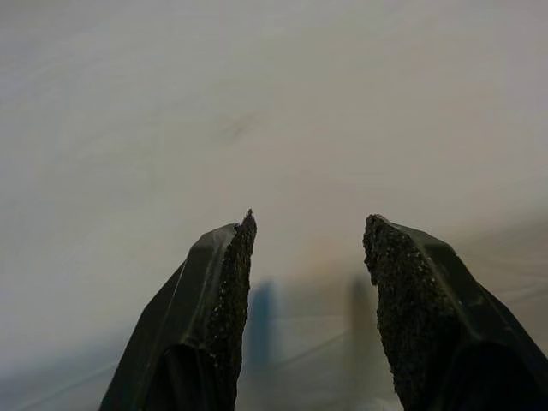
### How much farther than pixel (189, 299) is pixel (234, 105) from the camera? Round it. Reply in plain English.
Looks like 0.17 meters.

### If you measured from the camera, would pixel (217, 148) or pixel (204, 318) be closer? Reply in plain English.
The nearer one is pixel (204, 318).

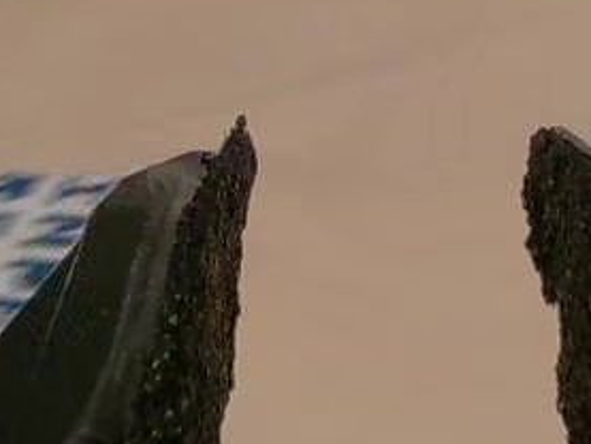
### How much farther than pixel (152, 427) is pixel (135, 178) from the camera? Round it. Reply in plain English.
Looks like 0.02 meters.

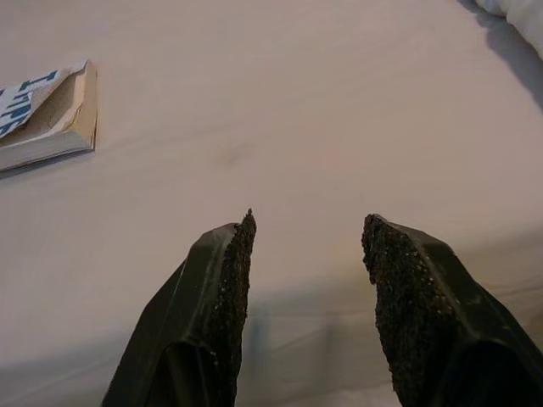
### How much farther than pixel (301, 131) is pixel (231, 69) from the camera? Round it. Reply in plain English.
Looks like 0.08 meters.

